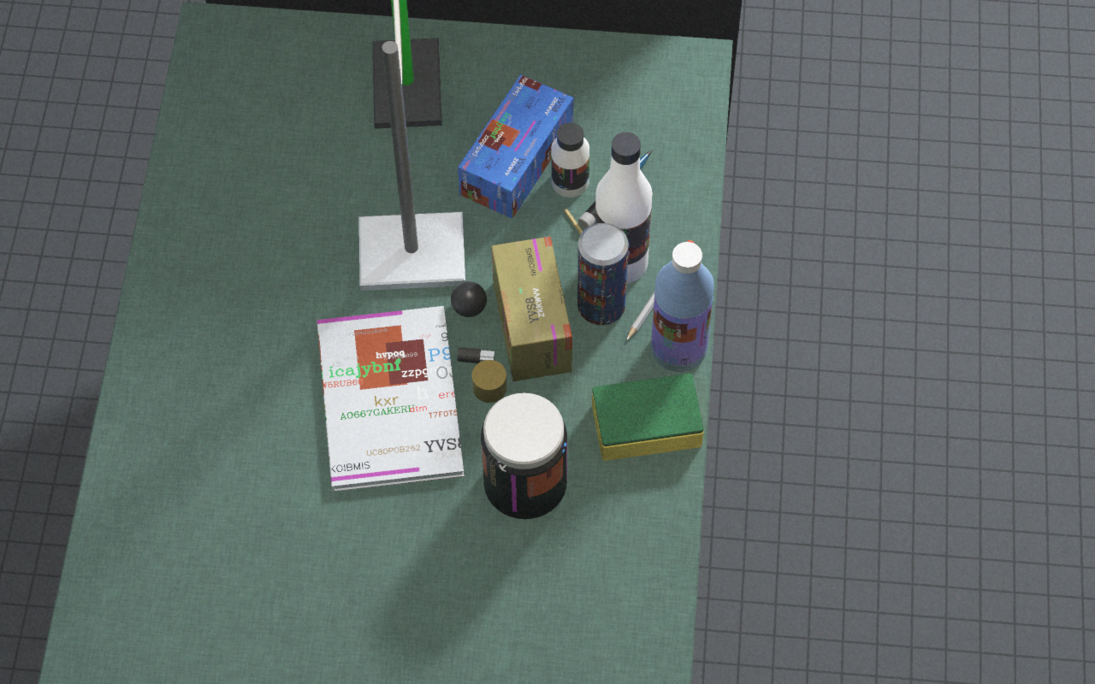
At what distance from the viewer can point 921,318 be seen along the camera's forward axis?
142.67 inches

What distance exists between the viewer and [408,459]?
8.032ft

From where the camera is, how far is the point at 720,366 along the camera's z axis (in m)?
3.58

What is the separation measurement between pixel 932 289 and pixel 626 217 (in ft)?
4.30

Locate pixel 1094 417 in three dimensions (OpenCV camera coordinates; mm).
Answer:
(837, 116, 3536)

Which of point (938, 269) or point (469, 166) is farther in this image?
point (938, 269)

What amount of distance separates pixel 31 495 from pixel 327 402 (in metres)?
1.15

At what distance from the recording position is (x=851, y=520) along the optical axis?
3452 millimetres

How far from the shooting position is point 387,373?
250.0 centimetres

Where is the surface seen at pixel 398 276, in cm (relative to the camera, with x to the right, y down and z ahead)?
(-16.5, -7.2, 255.8)

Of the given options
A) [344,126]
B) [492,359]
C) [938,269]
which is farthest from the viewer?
[938,269]

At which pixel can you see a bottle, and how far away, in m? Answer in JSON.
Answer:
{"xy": [627, 201], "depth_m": 2.436}

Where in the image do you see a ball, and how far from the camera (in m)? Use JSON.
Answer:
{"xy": [468, 298], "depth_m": 2.517}

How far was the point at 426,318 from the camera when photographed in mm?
2533

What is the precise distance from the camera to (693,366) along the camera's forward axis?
2.51 metres

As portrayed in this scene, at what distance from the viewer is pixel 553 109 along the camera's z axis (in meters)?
2.62

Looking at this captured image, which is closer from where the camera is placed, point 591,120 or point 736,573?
point 591,120

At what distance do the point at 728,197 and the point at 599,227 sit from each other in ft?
4.32

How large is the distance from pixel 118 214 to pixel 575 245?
1349mm
